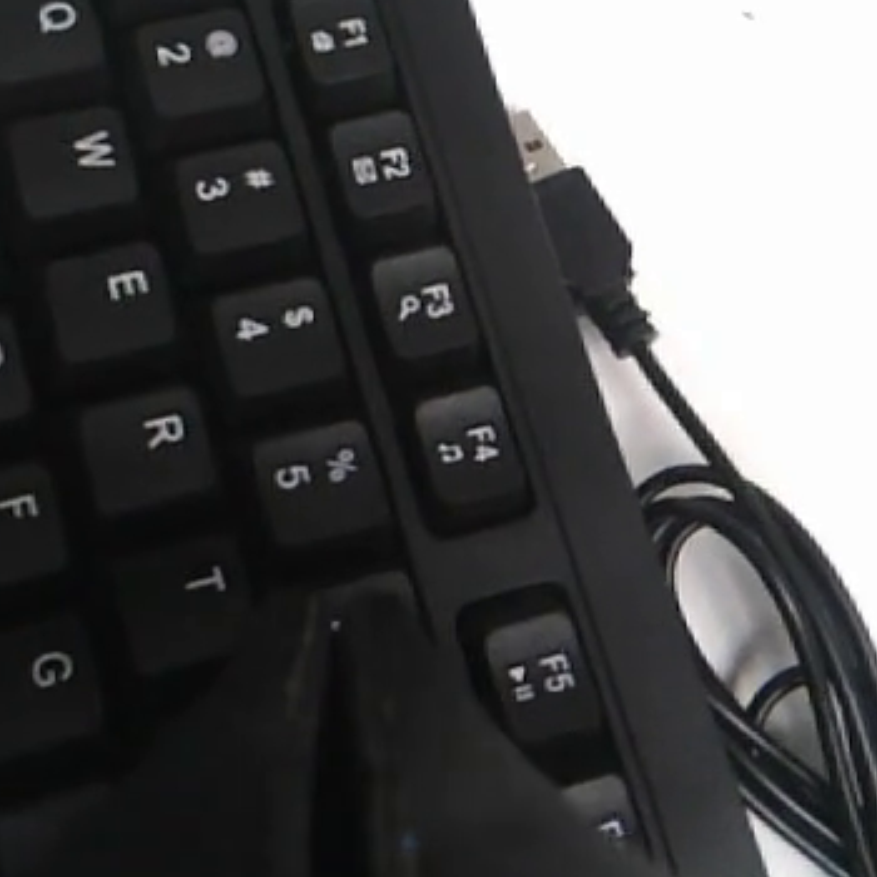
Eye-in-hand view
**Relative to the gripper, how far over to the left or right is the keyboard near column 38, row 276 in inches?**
left 1.4

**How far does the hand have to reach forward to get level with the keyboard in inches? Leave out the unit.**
1.9

